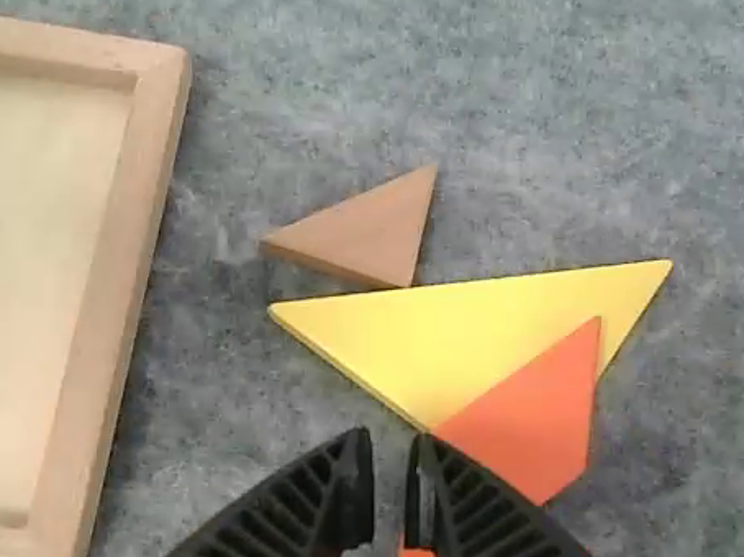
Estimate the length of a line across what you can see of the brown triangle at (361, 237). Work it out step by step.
True size: about 2.2 cm
Edge pixels: (345, 200), (383, 288)
Size in pixels = sqrt((383 - 345)^2 + (288 - 200)^2) = 96 px
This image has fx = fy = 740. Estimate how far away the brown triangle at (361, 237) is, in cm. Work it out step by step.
Depth = focal length * true size / size in pixels = 740 * 2.2 / 96 = 17.0 cm
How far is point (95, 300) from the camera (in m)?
0.16
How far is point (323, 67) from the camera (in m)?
0.19
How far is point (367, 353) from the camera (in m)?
0.16
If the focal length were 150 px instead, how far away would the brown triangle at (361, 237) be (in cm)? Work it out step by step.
Depth = focal length * true size / size in pixels = 150 * 2.2 / 96 = 3.4 cm
